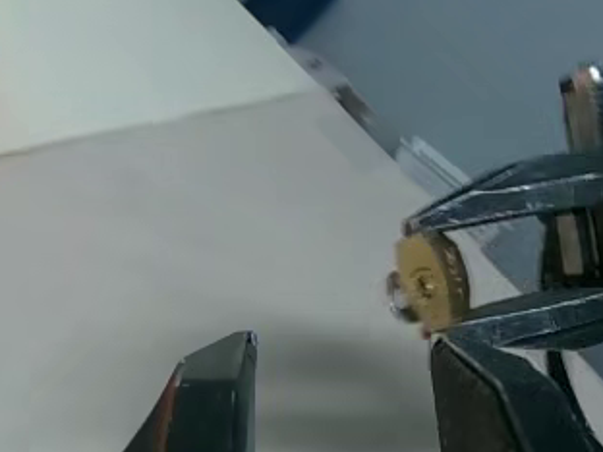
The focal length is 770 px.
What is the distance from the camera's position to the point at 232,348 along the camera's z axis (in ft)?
0.307

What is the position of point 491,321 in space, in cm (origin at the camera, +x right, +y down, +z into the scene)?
(4.6, 2.3, 18.4)

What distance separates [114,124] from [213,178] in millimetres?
60

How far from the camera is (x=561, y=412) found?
7.7 cm

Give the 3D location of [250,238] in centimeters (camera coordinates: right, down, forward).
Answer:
(-2.6, 0.7, 37.7)

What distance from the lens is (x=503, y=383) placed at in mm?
81

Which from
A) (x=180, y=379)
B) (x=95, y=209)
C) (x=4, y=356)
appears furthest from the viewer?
(x=95, y=209)

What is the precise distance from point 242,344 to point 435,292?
0.296 feet

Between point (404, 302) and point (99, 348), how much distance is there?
10.8 cm

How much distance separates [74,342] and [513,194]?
0.138m

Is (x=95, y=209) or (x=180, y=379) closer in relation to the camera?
(x=180, y=379)

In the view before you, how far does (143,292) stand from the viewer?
0.280 m

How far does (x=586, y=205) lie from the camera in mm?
201

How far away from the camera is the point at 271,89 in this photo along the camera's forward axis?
1.948ft

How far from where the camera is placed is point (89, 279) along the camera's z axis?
26.4 cm

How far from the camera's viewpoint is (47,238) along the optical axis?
26.4 centimetres

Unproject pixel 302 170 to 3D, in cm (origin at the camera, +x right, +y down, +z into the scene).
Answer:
(0.0, -3.5, 50.3)

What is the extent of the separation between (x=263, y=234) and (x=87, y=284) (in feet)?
0.468

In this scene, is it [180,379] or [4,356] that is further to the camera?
[4,356]

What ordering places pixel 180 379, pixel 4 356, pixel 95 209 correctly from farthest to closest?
pixel 95 209 → pixel 4 356 → pixel 180 379

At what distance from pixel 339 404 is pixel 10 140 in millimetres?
169

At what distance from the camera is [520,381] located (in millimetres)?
82
